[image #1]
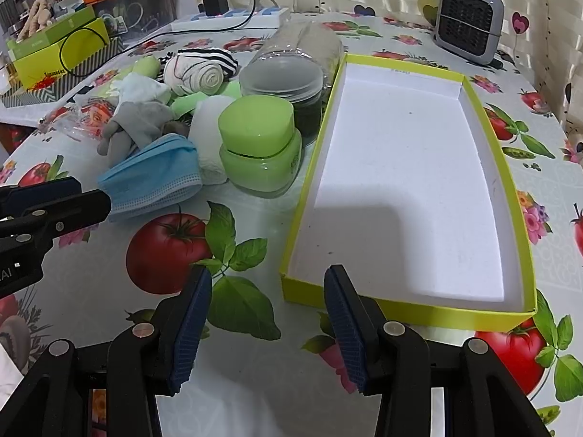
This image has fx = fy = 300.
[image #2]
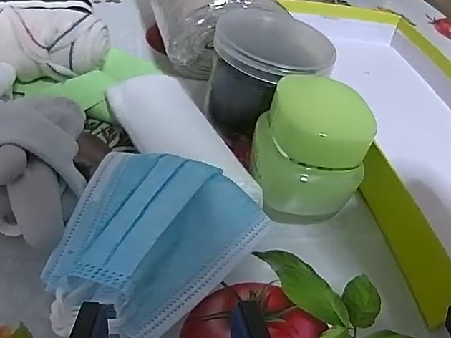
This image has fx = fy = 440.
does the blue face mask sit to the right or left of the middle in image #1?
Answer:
left
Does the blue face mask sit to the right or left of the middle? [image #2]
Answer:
left
